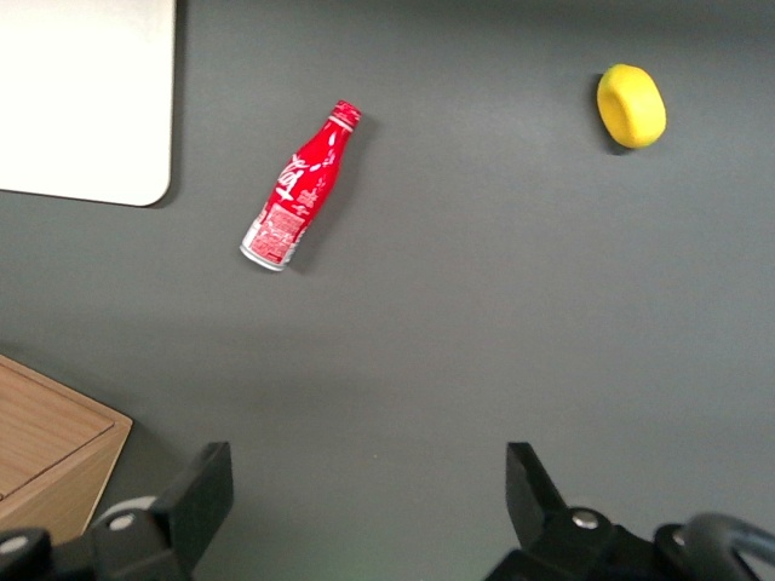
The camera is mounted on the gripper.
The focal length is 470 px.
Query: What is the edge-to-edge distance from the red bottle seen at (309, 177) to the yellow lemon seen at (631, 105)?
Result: 24.2 centimetres.
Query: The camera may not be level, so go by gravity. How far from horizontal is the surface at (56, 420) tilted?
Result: 83 deg.
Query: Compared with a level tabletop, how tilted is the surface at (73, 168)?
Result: 1 deg.
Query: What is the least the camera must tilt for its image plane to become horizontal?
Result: 9 deg.
